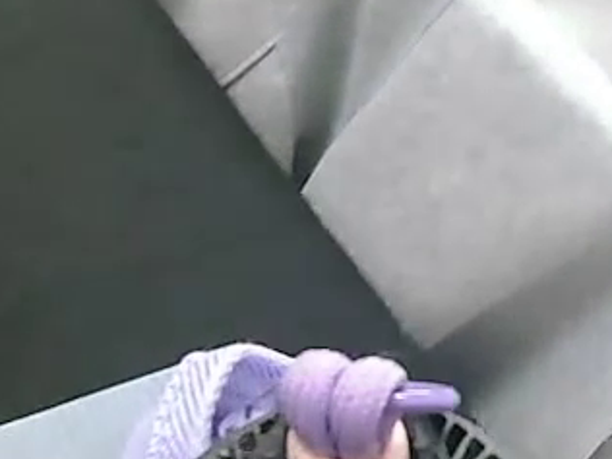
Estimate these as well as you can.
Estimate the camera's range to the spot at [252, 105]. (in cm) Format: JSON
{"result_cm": 56.6}

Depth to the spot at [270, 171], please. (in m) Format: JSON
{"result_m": 0.540}

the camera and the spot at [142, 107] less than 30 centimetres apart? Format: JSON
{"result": false}

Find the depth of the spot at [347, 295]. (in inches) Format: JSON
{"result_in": 19.9}

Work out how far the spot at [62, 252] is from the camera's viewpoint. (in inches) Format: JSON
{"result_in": 17.1}

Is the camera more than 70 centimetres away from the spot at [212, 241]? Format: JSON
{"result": false}

